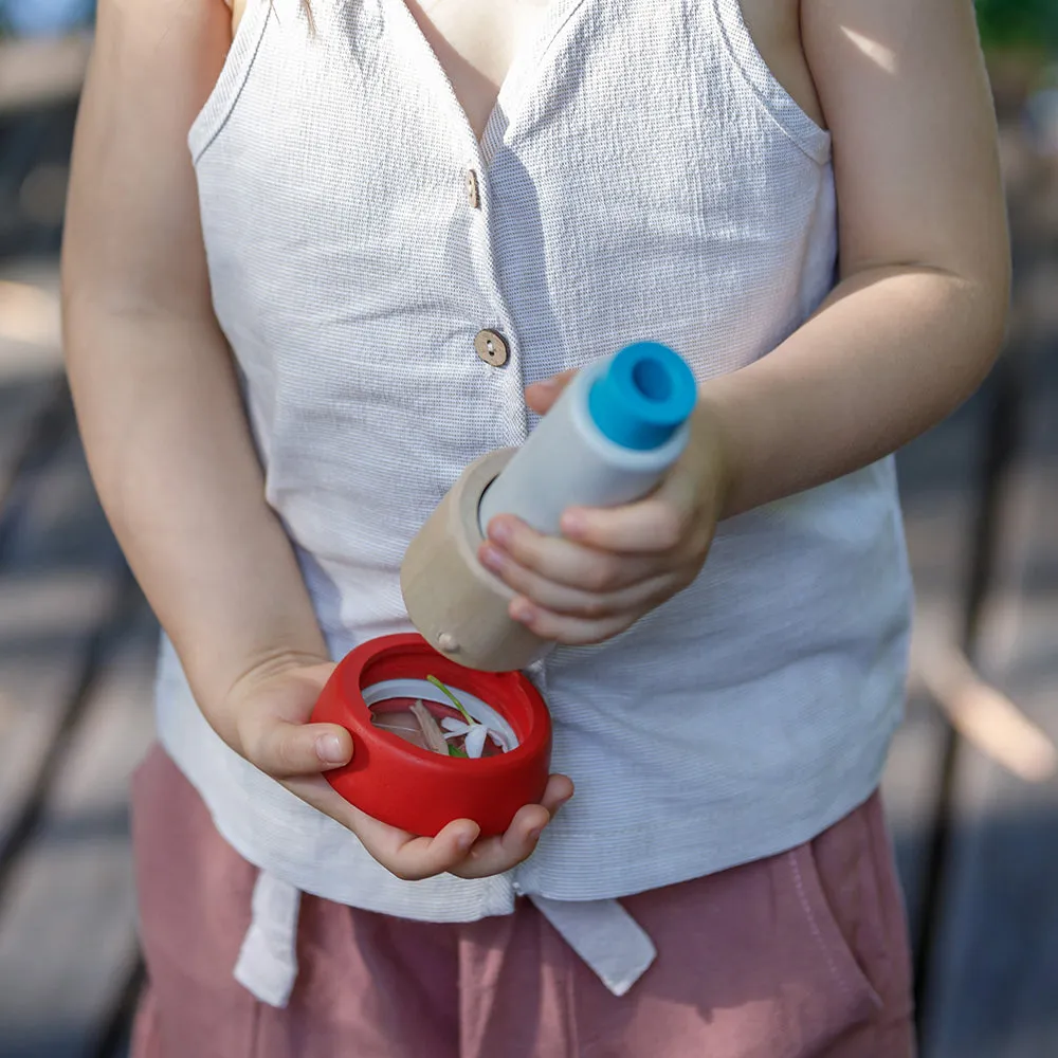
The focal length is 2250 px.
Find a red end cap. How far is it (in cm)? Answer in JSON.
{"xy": [422, 770], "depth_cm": 58.1}
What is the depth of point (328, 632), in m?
0.68
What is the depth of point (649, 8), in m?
0.60
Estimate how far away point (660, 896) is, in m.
0.67
